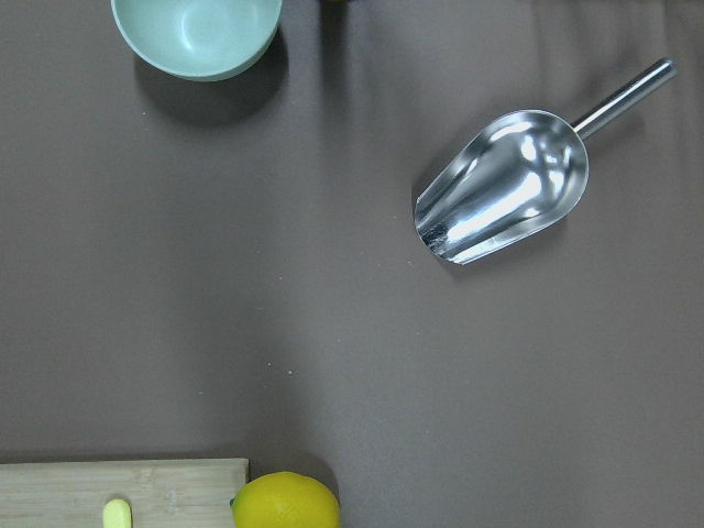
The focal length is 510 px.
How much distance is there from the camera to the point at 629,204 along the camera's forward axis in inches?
17.96

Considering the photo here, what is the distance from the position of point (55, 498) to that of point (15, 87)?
358 mm

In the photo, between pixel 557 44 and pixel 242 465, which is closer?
pixel 242 465

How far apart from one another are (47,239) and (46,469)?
0.20 m

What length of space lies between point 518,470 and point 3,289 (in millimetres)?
479

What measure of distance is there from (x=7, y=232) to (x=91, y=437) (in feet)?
0.64

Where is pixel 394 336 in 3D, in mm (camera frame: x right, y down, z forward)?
(36, 65, 450)

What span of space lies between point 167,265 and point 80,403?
0.464 feet

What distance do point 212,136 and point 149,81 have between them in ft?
0.25

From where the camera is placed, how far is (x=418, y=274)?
0.45m

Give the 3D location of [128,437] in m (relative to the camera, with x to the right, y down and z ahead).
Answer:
(-0.196, 0.153, 0.443)

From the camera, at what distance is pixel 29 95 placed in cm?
44.9

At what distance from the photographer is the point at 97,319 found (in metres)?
0.45

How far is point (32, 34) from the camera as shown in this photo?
0.45 m

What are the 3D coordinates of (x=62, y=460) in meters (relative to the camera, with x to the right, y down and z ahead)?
(-0.254, 0.173, 0.442)

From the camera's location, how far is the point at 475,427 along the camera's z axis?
449mm

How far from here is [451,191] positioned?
430 millimetres

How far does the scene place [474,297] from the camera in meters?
0.45

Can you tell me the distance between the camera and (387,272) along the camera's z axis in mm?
451
